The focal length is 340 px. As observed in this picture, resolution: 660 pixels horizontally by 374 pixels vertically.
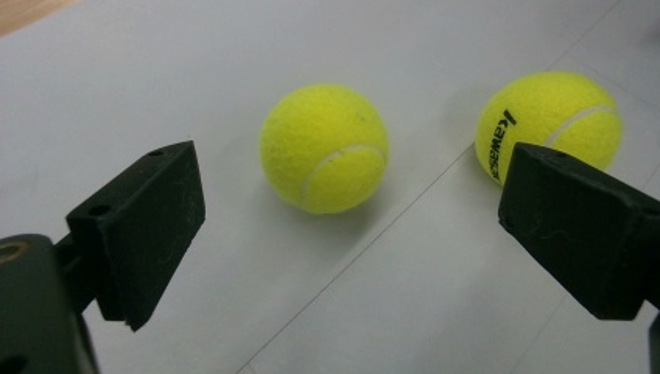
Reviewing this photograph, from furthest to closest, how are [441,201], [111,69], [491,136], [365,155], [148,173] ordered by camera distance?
[111,69] > [441,201] > [491,136] > [365,155] > [148,173]

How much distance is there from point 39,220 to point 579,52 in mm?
385

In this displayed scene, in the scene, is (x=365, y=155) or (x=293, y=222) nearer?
(x=365, y=155)

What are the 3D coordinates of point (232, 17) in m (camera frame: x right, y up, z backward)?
(-0.076, 0.133, -0.264)

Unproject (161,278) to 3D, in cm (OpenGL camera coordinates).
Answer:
(-3.8, -2.0, -7.5)

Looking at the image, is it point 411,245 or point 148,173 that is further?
point 411,245

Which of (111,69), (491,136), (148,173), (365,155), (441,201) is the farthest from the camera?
(111,69)

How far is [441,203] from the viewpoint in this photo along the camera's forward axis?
20.1 centimetres

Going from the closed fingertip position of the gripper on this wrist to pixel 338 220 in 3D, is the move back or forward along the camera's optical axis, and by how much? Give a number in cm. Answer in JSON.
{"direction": "forward", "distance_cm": 8.7}

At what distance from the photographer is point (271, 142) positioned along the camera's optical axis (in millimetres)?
155

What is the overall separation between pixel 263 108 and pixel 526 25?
0.723 feet

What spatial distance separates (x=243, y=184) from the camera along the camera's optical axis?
0.203 m

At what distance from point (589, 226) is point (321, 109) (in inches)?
4.23

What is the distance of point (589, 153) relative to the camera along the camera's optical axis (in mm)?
155

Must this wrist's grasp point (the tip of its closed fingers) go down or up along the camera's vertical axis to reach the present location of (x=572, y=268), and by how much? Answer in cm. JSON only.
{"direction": "down", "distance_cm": 2.2}

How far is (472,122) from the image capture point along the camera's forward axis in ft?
0.743

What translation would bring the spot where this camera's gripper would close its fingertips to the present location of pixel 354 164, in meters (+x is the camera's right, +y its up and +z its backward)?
(0.006, 0.005, -0.043)

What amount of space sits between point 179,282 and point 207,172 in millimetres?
66

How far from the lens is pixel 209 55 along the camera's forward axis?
0.247 m

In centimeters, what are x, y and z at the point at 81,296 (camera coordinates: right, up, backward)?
(-4.5, -2.0, -6.1)

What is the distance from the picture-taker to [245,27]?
260 mm

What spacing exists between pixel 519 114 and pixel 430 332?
0.383 ft

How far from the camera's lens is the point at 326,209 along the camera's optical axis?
16.5cm

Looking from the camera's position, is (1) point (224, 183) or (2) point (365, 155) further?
(1) point (224, 183)

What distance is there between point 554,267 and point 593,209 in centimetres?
1.7

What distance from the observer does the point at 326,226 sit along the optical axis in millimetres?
193

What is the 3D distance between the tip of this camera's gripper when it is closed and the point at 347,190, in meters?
0.049
